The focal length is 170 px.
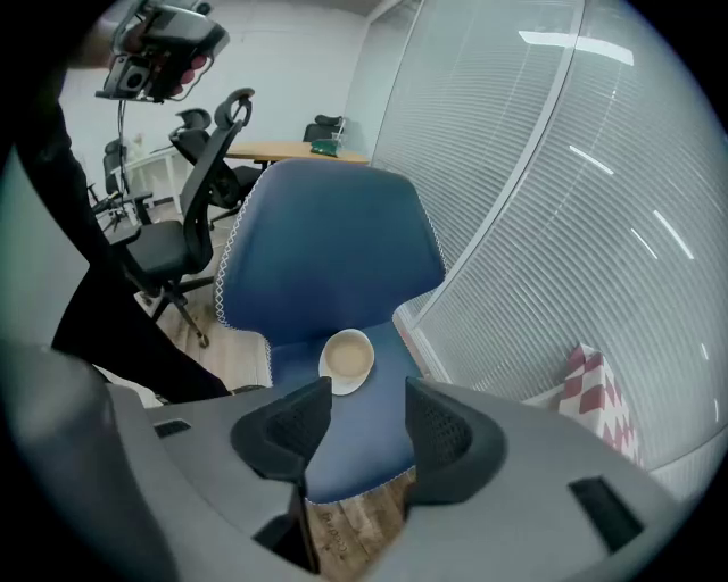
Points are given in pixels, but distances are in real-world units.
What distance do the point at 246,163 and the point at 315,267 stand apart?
1.673 m

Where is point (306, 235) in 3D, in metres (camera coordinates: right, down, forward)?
(-0.096, -0.092, 0.259)

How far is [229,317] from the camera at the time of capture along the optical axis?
219 mm

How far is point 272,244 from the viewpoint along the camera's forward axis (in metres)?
0.235

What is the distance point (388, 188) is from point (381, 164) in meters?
1.140

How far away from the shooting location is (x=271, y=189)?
0.684 ft

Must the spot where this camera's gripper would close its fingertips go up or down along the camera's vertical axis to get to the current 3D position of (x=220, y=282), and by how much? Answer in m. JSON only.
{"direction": "up", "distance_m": 0.068}

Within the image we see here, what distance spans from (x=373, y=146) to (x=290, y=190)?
4.728ft

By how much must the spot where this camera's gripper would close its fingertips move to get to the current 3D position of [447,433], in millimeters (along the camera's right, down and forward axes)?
(42, 9, -47)

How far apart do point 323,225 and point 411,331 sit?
38.49 inches

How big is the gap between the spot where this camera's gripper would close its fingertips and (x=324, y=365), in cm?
33.1

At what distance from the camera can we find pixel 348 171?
25.2 cm

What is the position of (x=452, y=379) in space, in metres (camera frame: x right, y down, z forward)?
(0.466, 0.469, 0.834)

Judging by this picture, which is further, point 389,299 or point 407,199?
point 389,299

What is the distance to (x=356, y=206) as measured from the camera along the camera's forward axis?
0.921 feet

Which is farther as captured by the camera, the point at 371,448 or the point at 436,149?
the point at 436,149

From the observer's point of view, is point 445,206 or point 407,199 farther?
point 445,206

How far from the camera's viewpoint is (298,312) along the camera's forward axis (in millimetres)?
339

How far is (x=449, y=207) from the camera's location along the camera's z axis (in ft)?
2.334

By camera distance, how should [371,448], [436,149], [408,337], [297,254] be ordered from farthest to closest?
1. [408,337]
2. [436,149]
3. [371,448]
4. [297,254]

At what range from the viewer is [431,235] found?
14.59 inches

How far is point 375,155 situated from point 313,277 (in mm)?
1392

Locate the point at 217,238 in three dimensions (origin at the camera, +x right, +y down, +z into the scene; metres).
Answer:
(-1.339, -0.499, 1.224)

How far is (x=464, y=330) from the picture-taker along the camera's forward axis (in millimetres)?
742

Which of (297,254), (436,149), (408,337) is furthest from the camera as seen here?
(408,337)

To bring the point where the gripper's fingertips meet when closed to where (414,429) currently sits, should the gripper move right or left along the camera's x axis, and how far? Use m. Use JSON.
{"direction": "right", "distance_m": 0.036}

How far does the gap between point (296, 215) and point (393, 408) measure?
465 mm
